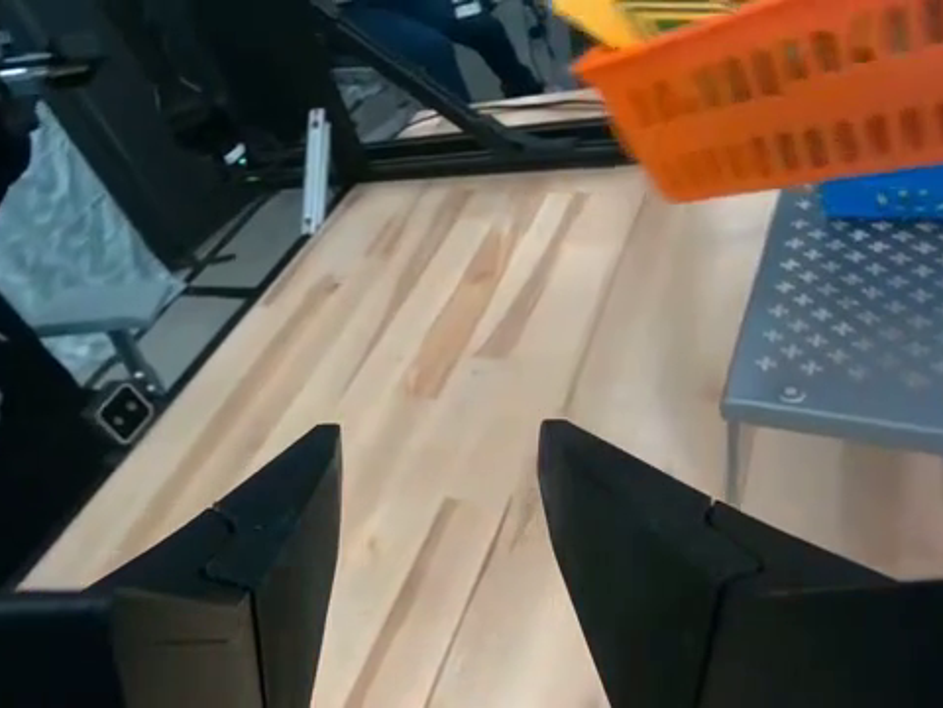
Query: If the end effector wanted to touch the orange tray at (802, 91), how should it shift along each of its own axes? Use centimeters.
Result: 9.8 to the right, 6.1 up, 8.7 forward
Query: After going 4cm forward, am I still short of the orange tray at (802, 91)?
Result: yes
